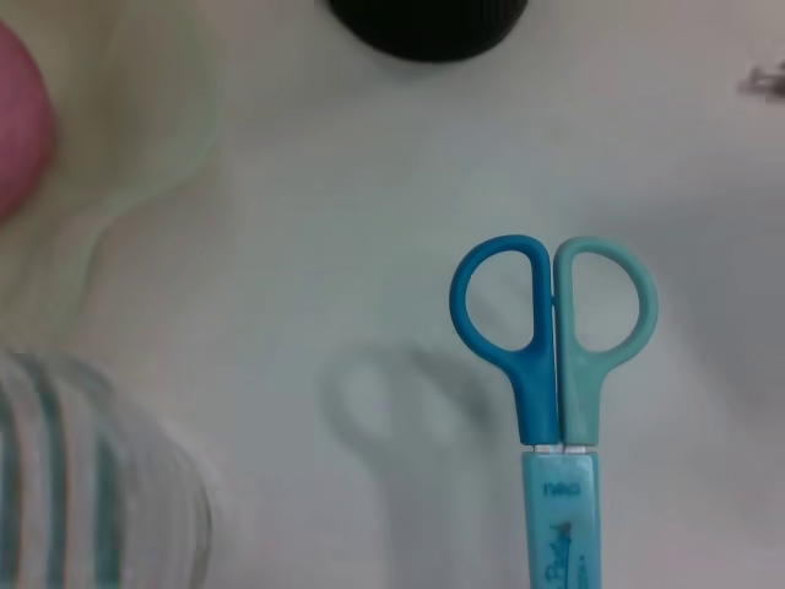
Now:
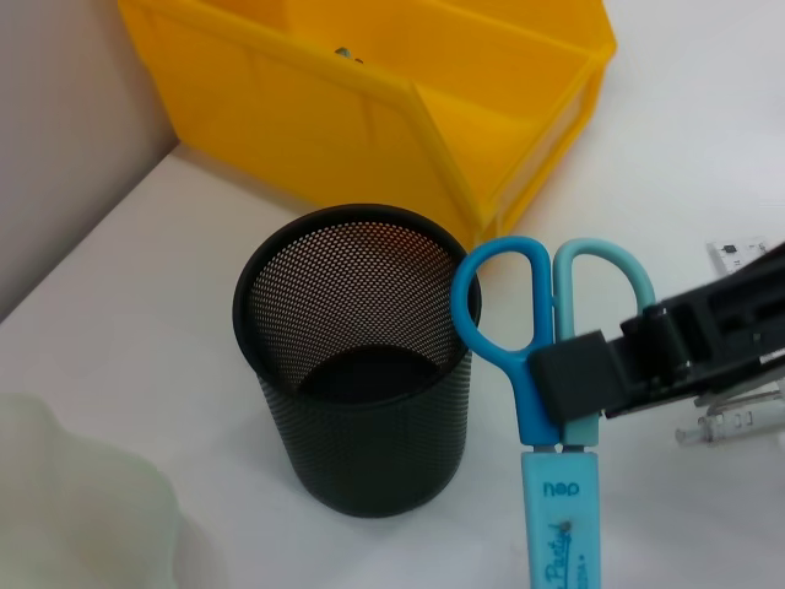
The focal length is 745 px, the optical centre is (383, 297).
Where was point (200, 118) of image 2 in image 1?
out of view
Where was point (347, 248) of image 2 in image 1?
out of view
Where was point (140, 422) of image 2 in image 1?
out of view
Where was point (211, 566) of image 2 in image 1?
[200, 52]
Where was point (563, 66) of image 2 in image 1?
out of view
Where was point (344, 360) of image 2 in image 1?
out of view
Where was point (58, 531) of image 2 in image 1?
out of view
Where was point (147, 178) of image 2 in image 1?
out of view
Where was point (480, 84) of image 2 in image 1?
out of view
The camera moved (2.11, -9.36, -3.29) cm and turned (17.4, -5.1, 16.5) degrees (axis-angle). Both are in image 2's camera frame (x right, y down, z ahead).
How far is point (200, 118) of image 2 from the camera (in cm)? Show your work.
In image 1: out of view, so can't triangulate
Estimated depth ≈ 39.9 cm
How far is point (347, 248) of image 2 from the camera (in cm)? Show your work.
In image 1: out of view, so can't triangulate
Estimated depth ≈ 28.3 cm
